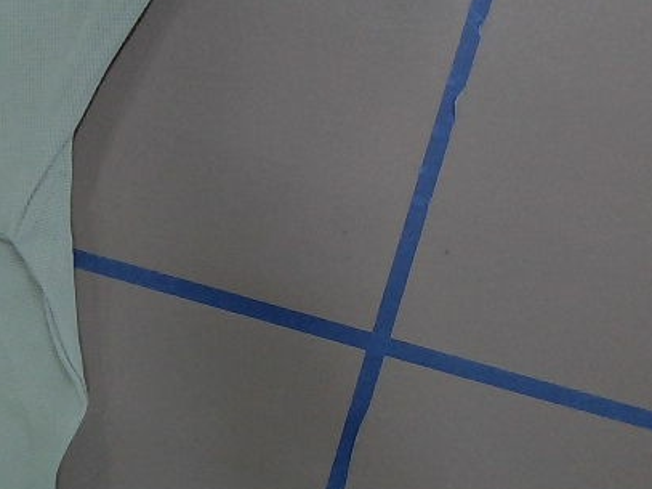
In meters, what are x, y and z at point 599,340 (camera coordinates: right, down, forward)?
(0.144, 0.050, 0.398)

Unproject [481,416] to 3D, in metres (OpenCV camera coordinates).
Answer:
(0.082, 0.090, 0.400)

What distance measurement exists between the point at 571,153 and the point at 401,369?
5.68 inches

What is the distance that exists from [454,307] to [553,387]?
68 mm

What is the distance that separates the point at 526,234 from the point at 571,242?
24 millimetres

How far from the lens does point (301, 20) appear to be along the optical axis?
379mm

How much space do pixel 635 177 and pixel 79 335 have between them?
0.997 feet

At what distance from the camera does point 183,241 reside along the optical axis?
0.388m

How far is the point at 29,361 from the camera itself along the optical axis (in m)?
0.389

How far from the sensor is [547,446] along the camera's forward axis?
1.322 feet

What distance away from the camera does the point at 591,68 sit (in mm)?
385

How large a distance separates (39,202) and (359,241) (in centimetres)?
16.7

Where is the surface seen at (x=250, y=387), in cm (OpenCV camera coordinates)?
(-4.0, 7.5, 39.6)

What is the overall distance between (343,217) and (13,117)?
0.178m

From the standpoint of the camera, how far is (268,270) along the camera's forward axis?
0.390 meters

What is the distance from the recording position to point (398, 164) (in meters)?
0.387

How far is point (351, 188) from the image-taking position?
0.387 metres

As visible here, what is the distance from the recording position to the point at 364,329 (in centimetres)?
39.4
